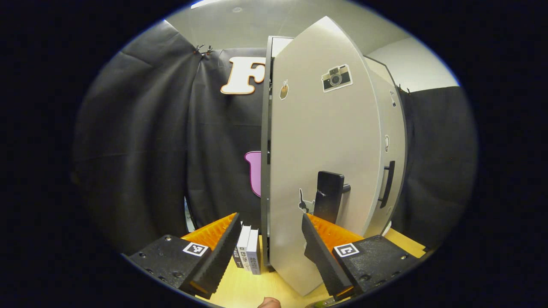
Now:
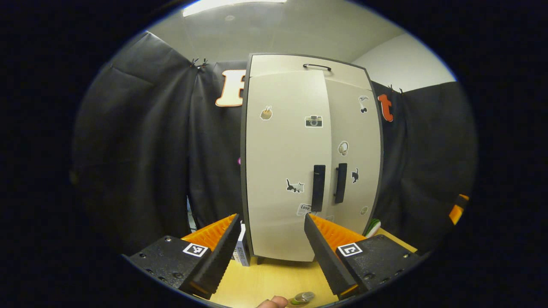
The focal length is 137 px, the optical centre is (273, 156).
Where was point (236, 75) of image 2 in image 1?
[245, 62]
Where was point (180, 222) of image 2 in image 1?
[177, 225]
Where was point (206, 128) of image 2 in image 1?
[209, 119]
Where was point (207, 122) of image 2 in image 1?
[209, 112]
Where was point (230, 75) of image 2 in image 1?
[238, 62]
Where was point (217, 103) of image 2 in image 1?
[223, 91]
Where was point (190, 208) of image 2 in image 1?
[188, 211]
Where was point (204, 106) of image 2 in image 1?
[207, 95]
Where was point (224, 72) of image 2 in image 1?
[231, 59]
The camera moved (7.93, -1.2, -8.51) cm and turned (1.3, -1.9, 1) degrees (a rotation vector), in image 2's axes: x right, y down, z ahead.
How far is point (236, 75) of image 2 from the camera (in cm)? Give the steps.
Match in image 1: (245, 62)
Lens distortion: too large to triangulate
Estimated depth ≈ 68.8 cm
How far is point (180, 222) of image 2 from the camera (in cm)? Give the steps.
Match in image 1: (177, 225)
Lens distortion: too large to triangulate
Estimated depth ≈ 52.4 cm
